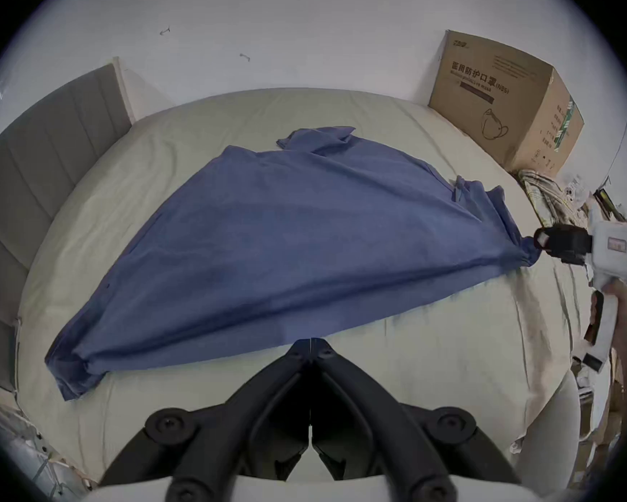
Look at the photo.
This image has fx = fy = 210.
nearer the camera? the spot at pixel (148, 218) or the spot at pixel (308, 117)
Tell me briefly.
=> Should be the spot at pixel (148, 218).
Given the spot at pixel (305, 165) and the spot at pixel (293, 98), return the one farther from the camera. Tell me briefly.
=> The spot at pixel (293, 98) is deeper.
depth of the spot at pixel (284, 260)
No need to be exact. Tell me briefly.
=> Looks like 21 centimetres.
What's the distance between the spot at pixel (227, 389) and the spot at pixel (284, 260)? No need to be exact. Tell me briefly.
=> Best guess: 13 centimetres.
